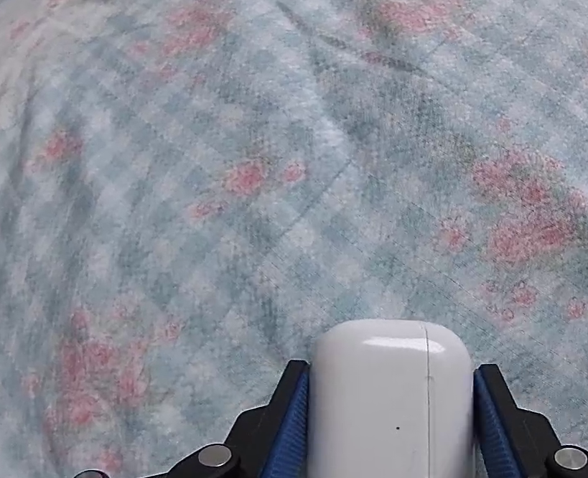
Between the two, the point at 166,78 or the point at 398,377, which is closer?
the point at 398,377

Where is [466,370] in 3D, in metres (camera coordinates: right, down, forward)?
(0.042, 0.033, 0.100)

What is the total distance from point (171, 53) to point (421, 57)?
111mm

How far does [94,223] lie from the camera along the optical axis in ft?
0.51

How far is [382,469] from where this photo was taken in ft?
0.30

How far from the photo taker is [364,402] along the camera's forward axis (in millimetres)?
99

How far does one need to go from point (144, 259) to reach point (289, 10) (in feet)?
0.41

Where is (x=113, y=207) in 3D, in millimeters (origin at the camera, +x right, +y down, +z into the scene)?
(-69, -12, 158)

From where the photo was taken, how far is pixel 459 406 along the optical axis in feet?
0.31

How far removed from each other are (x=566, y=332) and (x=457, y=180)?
6.1 cm

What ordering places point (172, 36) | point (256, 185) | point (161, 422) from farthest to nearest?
point (172, 36), point (256, 185), point (161, 422)

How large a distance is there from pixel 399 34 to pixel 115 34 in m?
0.14

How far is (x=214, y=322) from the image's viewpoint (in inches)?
5.26

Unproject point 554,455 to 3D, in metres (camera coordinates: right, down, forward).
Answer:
(0.046, 0.040, 0.063)

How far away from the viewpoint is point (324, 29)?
0.18 metres

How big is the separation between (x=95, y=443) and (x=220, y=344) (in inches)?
2.21

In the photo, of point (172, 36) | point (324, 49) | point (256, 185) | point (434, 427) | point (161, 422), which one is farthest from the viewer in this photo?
point (172, 36)

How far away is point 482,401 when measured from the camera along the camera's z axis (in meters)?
0.09

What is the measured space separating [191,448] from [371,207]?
9.4cm

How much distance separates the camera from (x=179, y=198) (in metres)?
0.15

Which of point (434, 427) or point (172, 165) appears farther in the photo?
point (172, 165)

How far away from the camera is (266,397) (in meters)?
0.12
